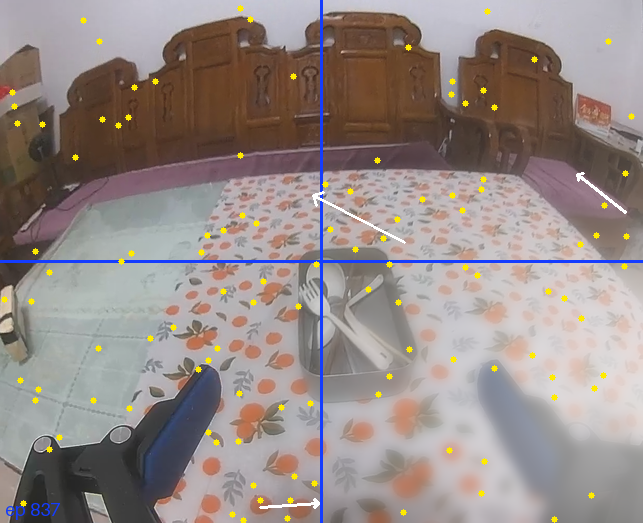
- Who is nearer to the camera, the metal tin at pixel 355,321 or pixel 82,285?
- The metal tin at pixel 355,321 and pixel 82,285 differ in depth, and the closer of them is the metal tin at pixel 355,321.
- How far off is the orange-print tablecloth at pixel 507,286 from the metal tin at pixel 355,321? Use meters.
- The actual distance between the metal tin at pixel 355,321 and the orange-print tablecloth at pixel 507,286 is close to 0.264 m.
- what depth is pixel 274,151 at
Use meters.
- The z-distance from the camera to pixel 274,151 is 1.346 m.
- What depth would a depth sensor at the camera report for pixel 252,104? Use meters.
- Measured from the camera, pixel 252,104 is 1.335 m away.
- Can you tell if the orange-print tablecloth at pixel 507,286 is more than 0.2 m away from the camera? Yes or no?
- yes
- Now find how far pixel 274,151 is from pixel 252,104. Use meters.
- Going straight from pixel 252,104 to pixel 274,151 covers 0.270 m.
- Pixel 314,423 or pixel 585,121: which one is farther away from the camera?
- For pixel 314,423 versus pixel 585,121, the deeper object is pixel 585,121.
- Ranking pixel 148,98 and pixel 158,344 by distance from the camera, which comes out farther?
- As for pixel 148,98 and pixel 158,344, the farther away is pixel 148,98.
